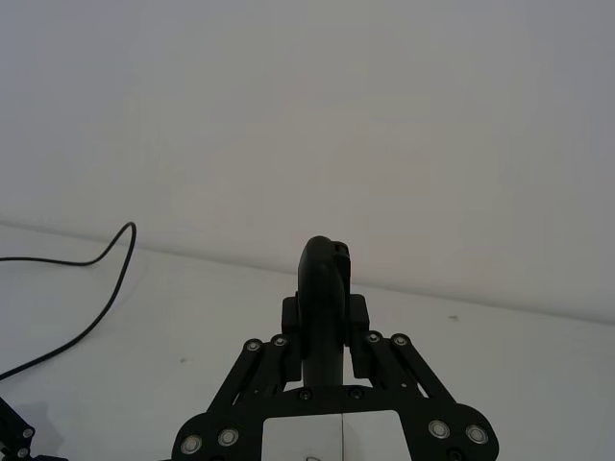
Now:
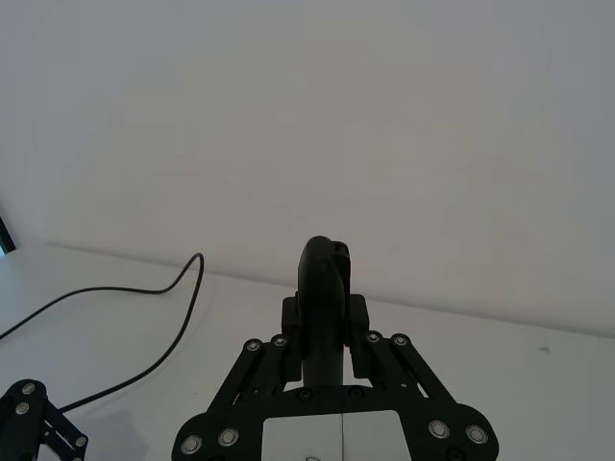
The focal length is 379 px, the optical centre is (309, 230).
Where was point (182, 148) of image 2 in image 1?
[119, 116]
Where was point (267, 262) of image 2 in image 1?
[202, 239]
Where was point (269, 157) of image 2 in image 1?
[210, 132]
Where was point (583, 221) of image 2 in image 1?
[491, 205]
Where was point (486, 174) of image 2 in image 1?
[411, 158]
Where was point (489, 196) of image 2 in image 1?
[413, 179]
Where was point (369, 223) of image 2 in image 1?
[304, 201]
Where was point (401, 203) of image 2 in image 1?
[334, 183]
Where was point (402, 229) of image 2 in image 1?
[334, 208]
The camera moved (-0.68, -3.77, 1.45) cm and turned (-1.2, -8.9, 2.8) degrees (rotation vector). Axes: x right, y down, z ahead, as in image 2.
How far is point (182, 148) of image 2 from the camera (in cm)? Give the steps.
In image 1: (119, 116)
Lens distortion: small
Corrected for the turn = (119, 116) rotated by (1.2, 8.9, -2.8) degrees = (182, 122)
Shift in y = 122 - 148 = -26 px
Pixels from centre = 122 - 230 = -108 px
Depth = (focal length × move down - pixels from centre × move ahead) / shift = (379 × (-3.77) - (-108) × 1.45) / (-26) = (-1428.83 - (-156.6)) / (-26) = -1272.23 / (-26) = 48.9 cm
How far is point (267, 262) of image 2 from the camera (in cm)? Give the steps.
In image 1: (202, 239)
Lens distortion: small
Corrected for the turn = (202, 239) rotated by (1.2, 8.9, -2.8) degrees = (264, 235)
Shift in y = 235 - 262 = -27 px
Pixels from centre = 235 - 230 = 5 px
Depth = (focal length × move down - pixels from centre × move ahead) / shift = (379 × (-3.77) - 5 × 1.45) / (-27) = (-1428.83 - 7.25) / (-27) = -1436.08 / (-27) = 53.2 cm
